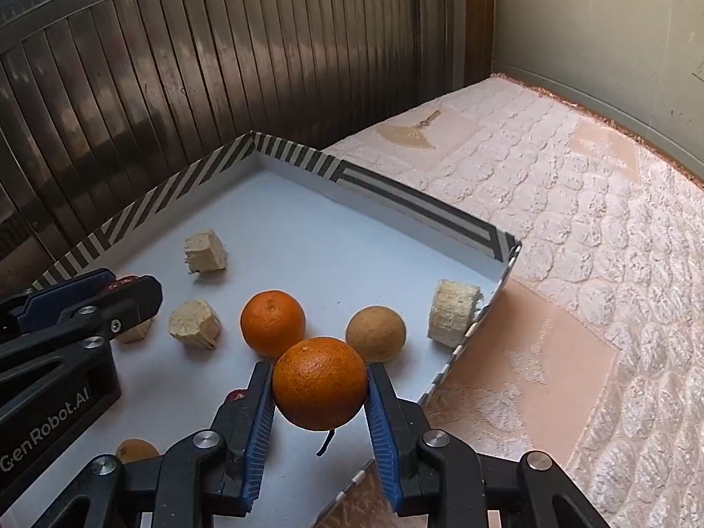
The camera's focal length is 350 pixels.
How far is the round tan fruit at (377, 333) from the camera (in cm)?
16.0
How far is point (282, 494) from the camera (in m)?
0.128
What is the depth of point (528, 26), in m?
0.446
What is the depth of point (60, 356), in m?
0.073
